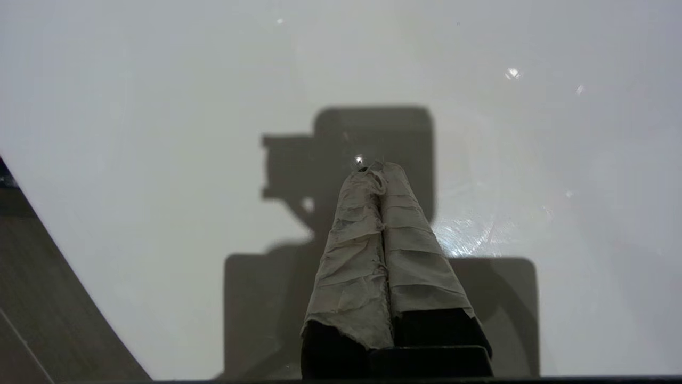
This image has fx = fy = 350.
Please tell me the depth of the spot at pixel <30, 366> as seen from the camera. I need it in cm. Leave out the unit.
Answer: 40.7
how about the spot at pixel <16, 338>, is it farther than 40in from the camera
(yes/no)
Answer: No.
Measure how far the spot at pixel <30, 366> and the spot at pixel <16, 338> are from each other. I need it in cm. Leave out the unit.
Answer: 3.8
